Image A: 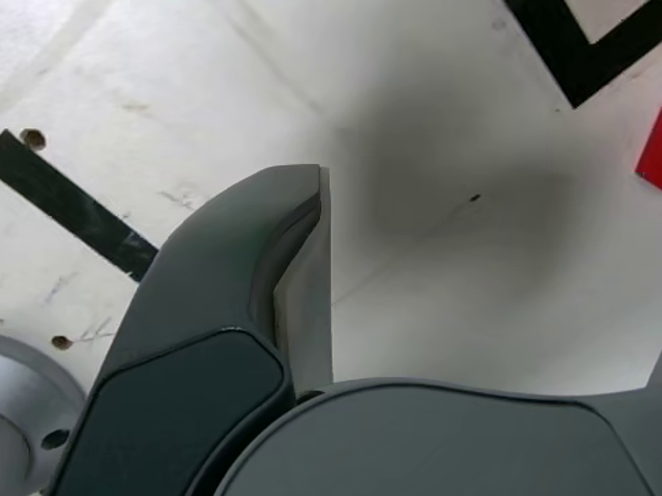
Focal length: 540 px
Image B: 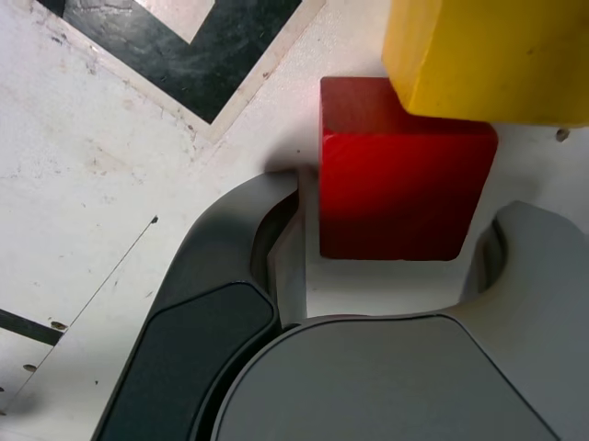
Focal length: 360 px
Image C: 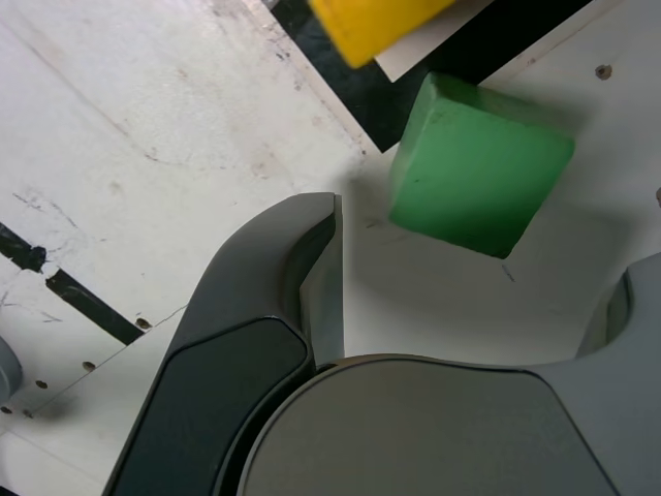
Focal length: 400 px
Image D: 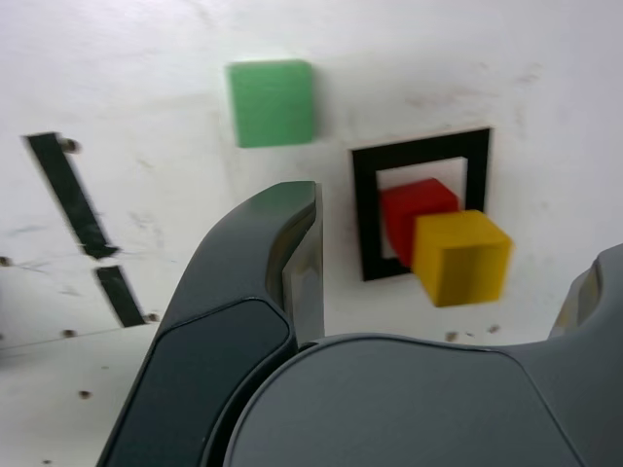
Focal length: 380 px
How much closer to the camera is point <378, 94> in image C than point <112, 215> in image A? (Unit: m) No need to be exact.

0.08

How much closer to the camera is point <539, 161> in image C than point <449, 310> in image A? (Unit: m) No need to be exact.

0.16

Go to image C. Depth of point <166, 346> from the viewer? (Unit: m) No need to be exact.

0.23

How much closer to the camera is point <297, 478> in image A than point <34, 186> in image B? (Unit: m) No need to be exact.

0.09

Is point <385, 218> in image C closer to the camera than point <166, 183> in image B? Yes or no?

No

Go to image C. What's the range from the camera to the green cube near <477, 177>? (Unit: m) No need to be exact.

0.11

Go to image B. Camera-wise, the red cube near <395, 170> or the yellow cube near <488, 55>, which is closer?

yellow cube

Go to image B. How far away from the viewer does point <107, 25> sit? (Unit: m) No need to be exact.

0.10

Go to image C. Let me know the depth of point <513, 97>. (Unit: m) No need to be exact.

0.13

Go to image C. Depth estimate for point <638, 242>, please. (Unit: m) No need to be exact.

0.15

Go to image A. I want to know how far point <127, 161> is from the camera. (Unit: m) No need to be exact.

0.21

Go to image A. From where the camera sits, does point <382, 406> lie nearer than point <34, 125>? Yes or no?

Yes

